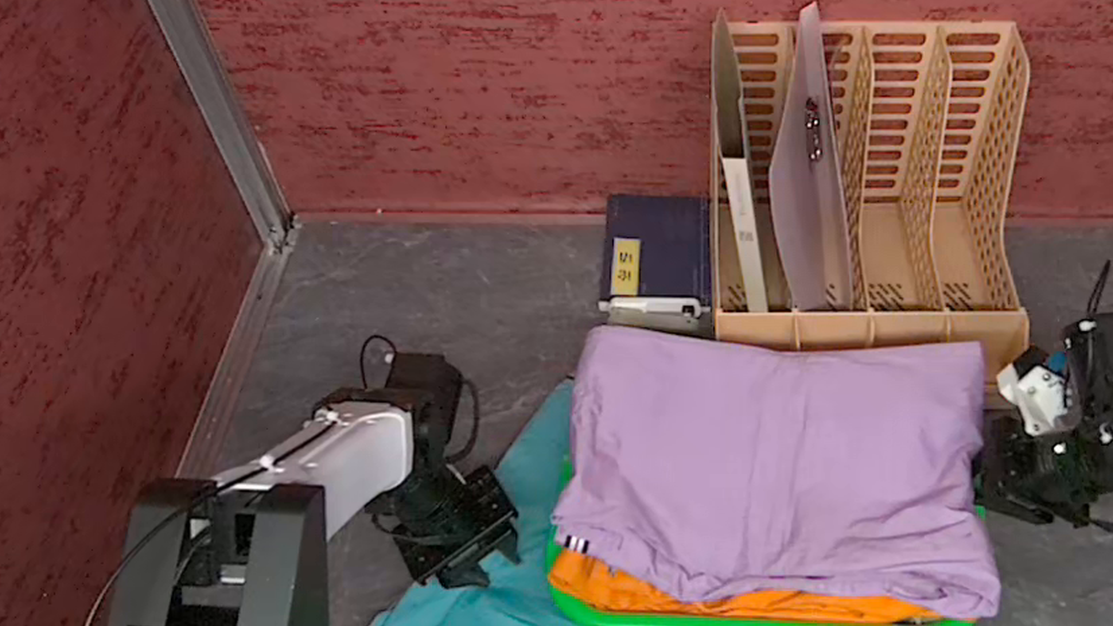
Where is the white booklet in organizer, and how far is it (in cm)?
(744, 229), 92.4 cm
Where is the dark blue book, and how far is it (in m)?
(654, 244), 1.201 m
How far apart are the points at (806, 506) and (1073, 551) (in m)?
0.29
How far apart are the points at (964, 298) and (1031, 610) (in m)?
0.38
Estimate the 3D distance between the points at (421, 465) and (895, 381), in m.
0.43
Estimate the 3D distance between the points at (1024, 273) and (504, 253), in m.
0.64
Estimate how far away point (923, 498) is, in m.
0.83
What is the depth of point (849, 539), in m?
0.81
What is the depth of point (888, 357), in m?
0.90
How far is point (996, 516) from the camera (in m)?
0.83
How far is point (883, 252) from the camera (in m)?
1.20
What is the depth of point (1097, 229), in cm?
123.3
